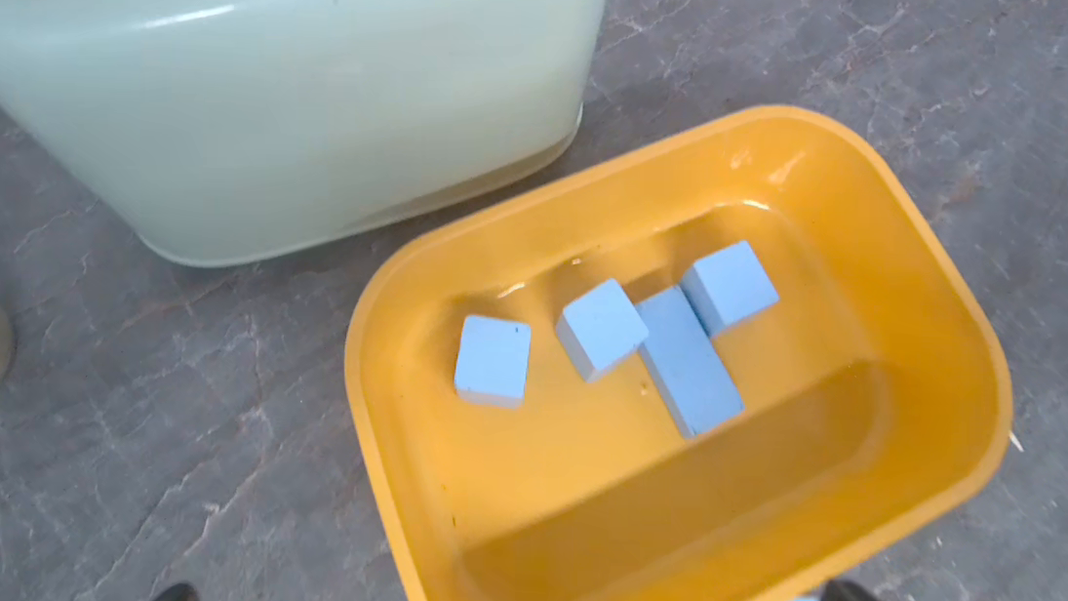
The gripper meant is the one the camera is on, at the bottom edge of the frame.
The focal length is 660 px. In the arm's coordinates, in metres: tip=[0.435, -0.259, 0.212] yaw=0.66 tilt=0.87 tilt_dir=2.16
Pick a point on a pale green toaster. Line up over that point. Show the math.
Pale green toaster: at (290, 89)
Going straight down, the gripper lands at: (476, 542)
Gap right in the image ≈ -0.066 m
Gap up in the image ≈ 0.131 m
Image right, in the arm's axes = (cos(yaw), sin(yaw)) = (cos(0.66), sin(0.66)) = (0.790, 0.613)
Image up, in the arm's axes = (-sin(yaw), cos(yaw)) = (-0.613, 0.790)
Move = gap right × image right + gap up × image up = -0.066 × (0.790, 0.613) + 0.131 × (-0.613, 0.790) = (-0.132, 0.063) m
Target = tip + move = (0.435, -0.259) + (-0.132, 0.063) = (0.303, -0.196) m
Length of the move = √((-0.132)² + 0.063²) = 0.146 m
Lined up to begin with (within 0.02 m)? 0.146 ≥ 0.02, so no
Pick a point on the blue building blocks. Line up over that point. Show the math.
Blue building blocks: at (691, 361)
Going straight down, the gripper lands at: (476, 542)
Gap right in the image ≈ 0.096 m
Gap up in the image ≈ 0.070 m
Image right, in the arm's axes = (cos(yaw), sin(yaw)) = (cos(0.66), sin(0.66)) = (0.790, 0.613)
Image up, in the arm's axes = (-sin(yaw), cos(yaw)) = (-0.613, 0.790)
Move = gap right × image right + gap up × image up = 0.096 × (0.790, 0.613) + 0.070 × (-0.613, 0.790) = (0.033, 0.114) m
Target = tip + move = (0.435, -0.259) + (0.033, 0.114) = (0.468, -0.145) m
Length of the move = √(0.033² + 0.114²) = 0.119 m
Lined up to begin with (within 0.02 m)? 0.119 ≥ 0.02, so no
